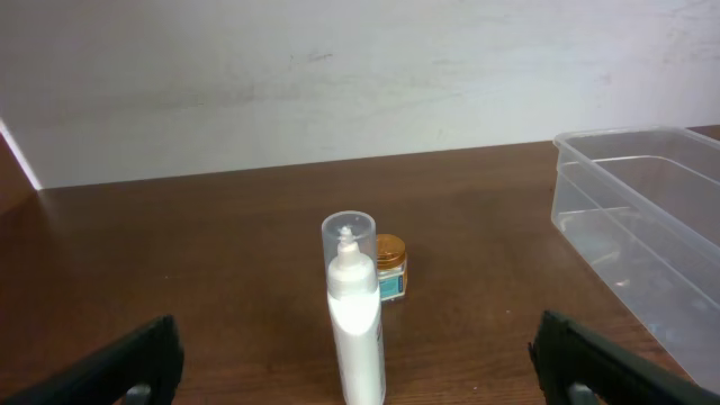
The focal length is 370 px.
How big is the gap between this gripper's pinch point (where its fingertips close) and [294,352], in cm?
22.6

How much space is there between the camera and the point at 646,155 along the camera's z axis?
0.395 m

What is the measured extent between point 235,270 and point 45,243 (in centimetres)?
29.2

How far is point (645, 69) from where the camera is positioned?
57.9cm

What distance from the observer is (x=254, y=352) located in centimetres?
30.0

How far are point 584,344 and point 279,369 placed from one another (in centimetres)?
25.7

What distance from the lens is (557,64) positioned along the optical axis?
1.872 feet

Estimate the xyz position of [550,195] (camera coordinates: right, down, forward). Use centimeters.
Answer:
(24.7, -1.1, 47.4)

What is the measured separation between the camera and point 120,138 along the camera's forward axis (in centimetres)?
60.0

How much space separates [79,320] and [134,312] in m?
0.053

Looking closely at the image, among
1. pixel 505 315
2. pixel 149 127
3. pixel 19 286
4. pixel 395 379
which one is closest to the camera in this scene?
pixel 395 379

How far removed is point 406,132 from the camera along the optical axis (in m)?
0.616

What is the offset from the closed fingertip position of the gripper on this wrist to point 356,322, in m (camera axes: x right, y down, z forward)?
(-0.002, 0.030, 0.100)

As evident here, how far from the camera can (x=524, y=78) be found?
1.901ft

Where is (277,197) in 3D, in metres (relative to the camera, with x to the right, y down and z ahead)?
(-0.122, -0.009, 0.534)

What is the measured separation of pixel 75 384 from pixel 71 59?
25.86 inches

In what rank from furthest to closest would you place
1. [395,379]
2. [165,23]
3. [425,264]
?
[165,23]
[425,264]
[395,379]

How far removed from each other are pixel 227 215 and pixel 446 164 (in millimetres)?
336

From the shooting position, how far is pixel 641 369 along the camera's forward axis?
0.210ft

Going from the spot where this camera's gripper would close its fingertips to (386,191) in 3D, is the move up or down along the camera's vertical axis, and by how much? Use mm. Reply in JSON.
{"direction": "up", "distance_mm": 50}

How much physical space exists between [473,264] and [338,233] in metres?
0.224

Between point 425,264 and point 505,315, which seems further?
point 425,264

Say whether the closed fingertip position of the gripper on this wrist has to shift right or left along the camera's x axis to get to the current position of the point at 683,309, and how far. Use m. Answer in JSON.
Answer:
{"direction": "right", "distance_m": 0.223}

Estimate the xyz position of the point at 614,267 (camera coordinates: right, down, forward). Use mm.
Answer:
(224, 56, 319)

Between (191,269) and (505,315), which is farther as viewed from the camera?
(191,269)

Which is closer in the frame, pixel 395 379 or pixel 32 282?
pixel 395 379

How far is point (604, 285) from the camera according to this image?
0.330 m
